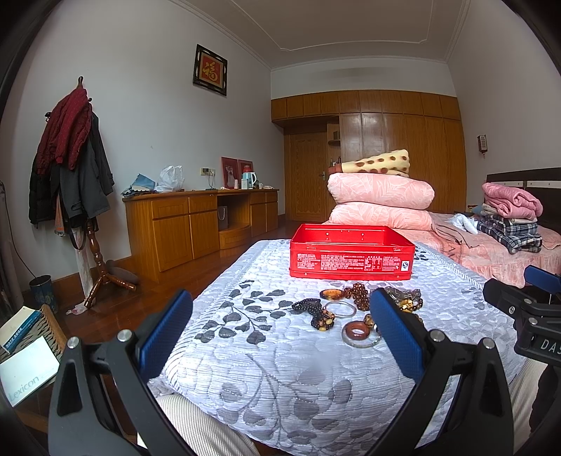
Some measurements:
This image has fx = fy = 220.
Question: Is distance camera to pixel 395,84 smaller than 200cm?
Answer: no

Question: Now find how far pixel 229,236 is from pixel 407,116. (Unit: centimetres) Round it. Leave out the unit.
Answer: 340

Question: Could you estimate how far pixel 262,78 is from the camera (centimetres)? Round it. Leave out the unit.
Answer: 340

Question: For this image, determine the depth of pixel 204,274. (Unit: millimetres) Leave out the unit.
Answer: 1637

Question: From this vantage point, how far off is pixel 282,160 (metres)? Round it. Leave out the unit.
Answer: 4.46

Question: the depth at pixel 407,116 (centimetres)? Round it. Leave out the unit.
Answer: 285

